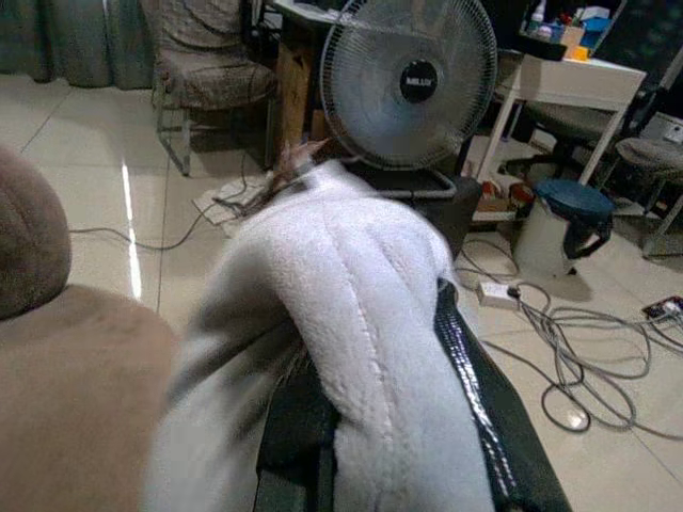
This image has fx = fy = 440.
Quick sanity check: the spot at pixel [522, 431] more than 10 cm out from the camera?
No.
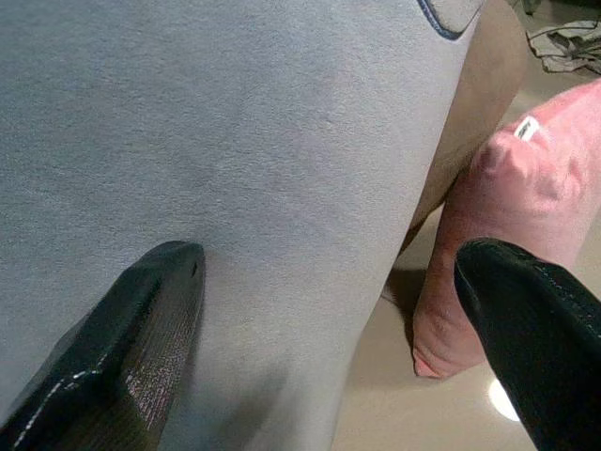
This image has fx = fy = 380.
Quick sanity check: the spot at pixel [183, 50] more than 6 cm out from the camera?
Yes.
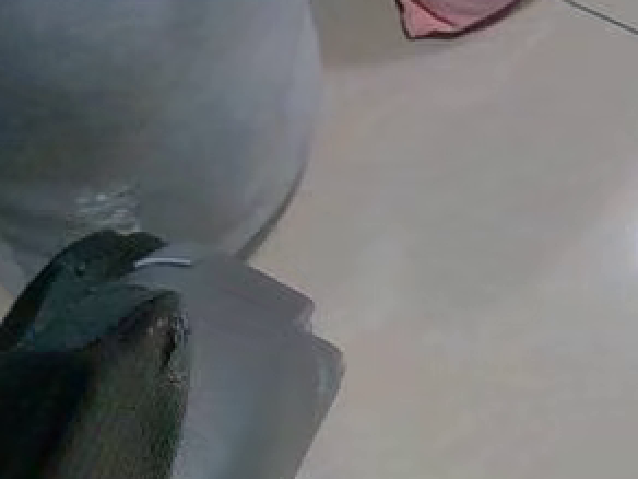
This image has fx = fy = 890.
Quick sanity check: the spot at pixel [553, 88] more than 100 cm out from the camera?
No.
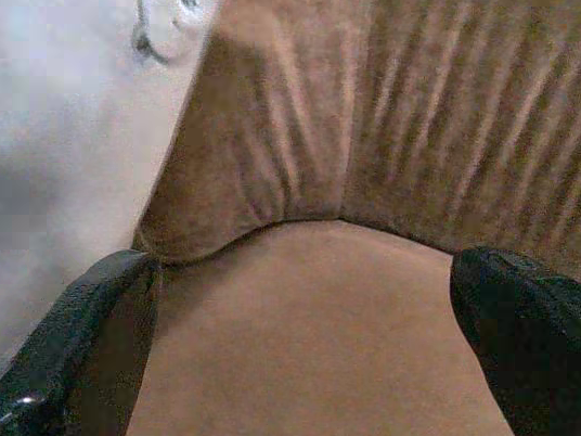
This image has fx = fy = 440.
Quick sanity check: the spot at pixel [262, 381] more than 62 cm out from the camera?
No.
